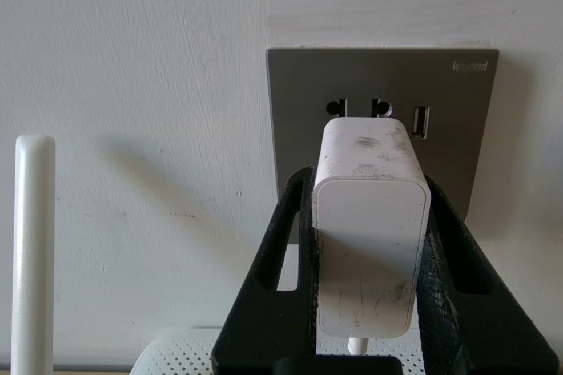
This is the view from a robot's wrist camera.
Wider than 0.5 inches? I mean the adapter @ column 370, row 226. True or false?
True
how far the wall socket @ column 466, row 95 from the adapter @ column 370, row 226
I need it in inches. Digits only.
3.0
how long is the adapter @ column 370, row 226 actually, not in the image
I need it in inches. Digits only.
2.7
Which is further into the scene, the adapter @ column 370, row 226 or the wall socket @ column 466, row 95?
wall socket
